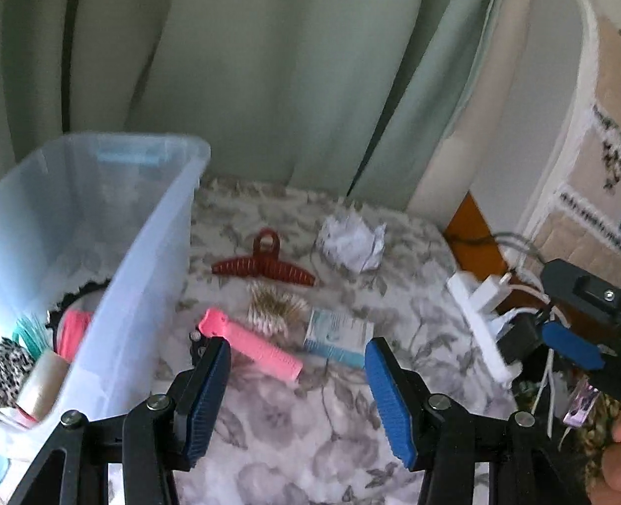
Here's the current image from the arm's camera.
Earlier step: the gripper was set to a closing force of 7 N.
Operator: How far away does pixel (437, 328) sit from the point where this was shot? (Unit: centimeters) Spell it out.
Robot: thirty-eight centimetres
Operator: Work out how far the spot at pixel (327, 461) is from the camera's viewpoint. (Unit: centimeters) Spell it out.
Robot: twenty-three centimetres
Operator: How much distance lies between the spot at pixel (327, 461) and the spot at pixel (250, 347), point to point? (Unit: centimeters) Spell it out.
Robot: thirteen centimetres
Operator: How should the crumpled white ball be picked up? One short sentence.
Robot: Grip it gently from the sides, since it looks light and easily squashed.
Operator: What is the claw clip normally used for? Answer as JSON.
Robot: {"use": "holding hair in place"}
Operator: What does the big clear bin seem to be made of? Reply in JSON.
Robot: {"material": "plastic"}
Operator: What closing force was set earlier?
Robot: 7 N
